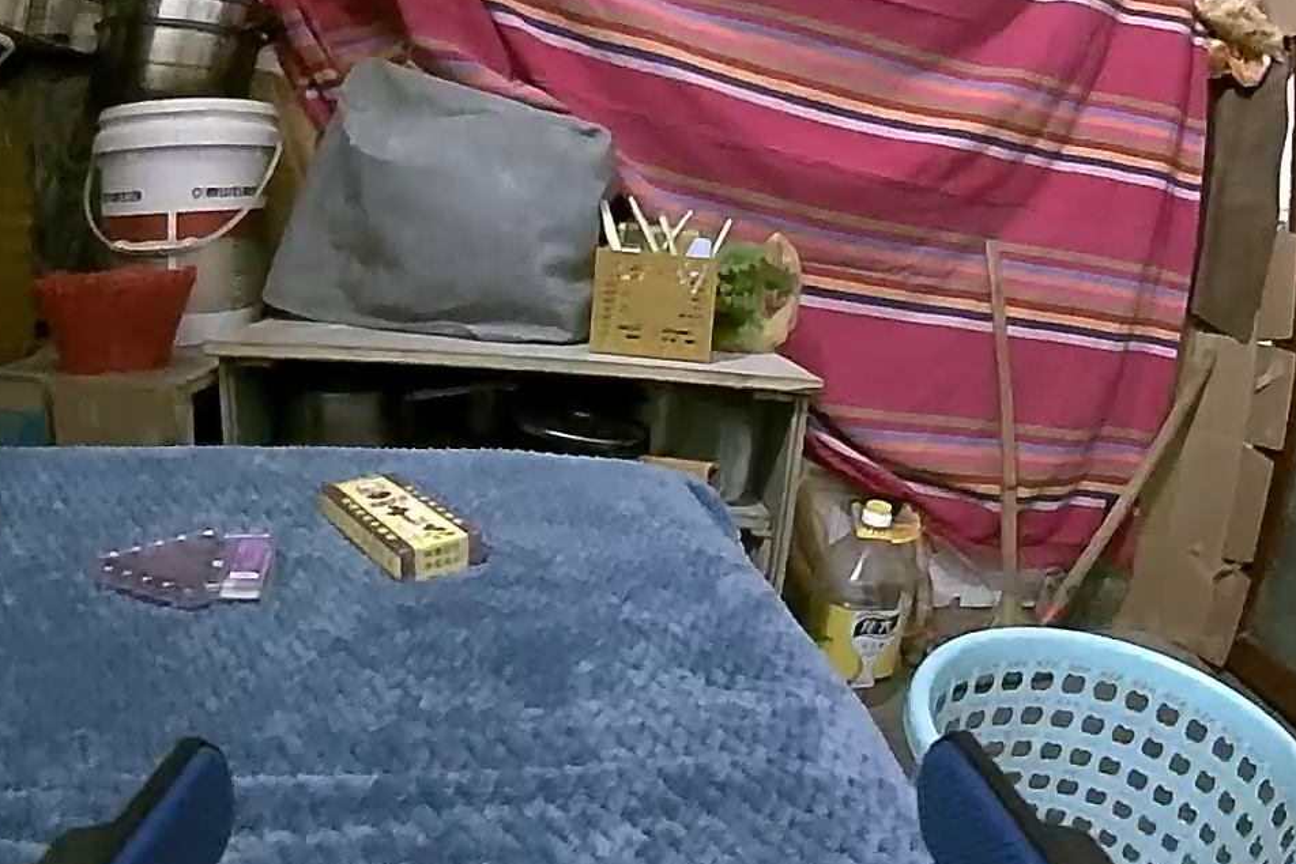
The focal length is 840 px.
Input: Where should a highlight box go to cover the light blue basket at (1115, 739), left or right?
Output: right
Input: Which way should the camera pan to push the light blue basket at (1115, 739) further from the centre of the view, right or left?
Output: left
